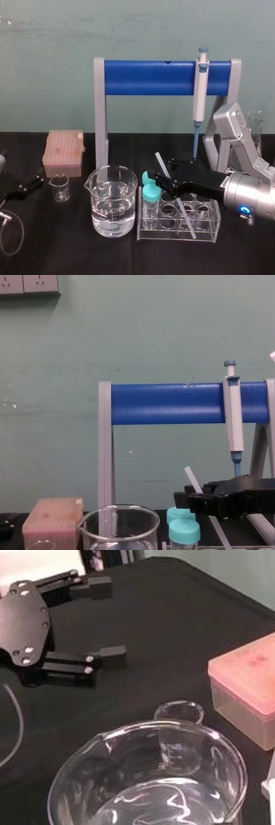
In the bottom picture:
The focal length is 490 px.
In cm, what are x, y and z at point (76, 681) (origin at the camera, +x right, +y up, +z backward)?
(-4.3, 0.4, -36.8)

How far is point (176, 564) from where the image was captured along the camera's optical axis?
2.555 feet

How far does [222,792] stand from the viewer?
0.270m

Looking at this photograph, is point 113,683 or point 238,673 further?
point 113,683

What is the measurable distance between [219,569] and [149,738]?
1043mm

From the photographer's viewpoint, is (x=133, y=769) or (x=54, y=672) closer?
(x=133, y=769)

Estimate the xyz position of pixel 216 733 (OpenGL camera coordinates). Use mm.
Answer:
(43, -26, -265)

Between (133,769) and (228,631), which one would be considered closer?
(133,769)

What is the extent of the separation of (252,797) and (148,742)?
0.441 feet

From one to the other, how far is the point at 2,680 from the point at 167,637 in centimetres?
19.0

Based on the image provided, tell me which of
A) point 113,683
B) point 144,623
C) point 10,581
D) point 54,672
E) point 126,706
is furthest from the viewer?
point 10,581

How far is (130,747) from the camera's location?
0.934ft

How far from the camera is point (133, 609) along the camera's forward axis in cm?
67.0

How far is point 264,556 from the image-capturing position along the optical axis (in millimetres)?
1042

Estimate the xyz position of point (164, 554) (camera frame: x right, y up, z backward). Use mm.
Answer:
(84, 422, -1545)

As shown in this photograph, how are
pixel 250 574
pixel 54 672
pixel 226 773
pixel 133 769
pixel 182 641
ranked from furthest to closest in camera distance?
1. pixel 250 574
2. pixel 182 641
3. pixel 54 672
4. pixel 133 769
5. pixel 226 773

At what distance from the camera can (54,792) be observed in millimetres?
247

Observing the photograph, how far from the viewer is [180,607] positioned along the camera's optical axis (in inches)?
25.76

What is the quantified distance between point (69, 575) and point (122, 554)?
1321 mm

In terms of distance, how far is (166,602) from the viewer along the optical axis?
0.674 meters

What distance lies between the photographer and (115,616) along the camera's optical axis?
660mm

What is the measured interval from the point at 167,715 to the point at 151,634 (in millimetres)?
170
